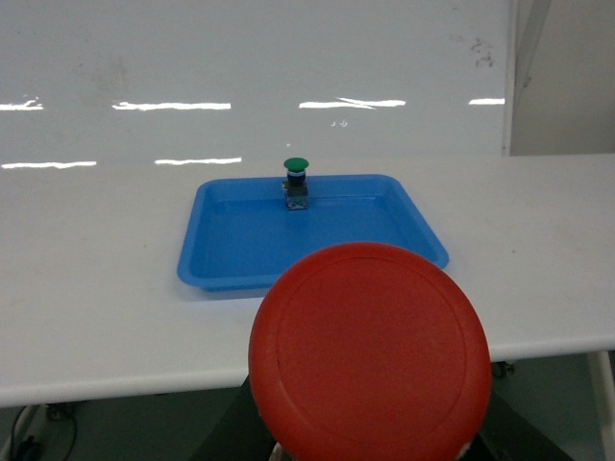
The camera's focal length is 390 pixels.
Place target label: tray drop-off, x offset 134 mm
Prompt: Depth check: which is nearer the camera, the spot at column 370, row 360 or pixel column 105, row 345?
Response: That's the spot at column 370, row 360.

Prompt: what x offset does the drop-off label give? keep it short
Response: 134 mm

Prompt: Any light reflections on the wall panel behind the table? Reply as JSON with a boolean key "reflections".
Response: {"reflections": true}

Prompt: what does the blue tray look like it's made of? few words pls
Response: Plastic, by the look of it

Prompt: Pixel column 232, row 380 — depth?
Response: The camera is 37.1 centimeters from pixel column 232, row 380.

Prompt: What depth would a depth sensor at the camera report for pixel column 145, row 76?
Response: Pixel column 145, row 76 sits about 71.2 centimeters away.

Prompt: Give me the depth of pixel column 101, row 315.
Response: Maybe 42.4 centimeters.

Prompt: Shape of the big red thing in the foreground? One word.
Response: Round

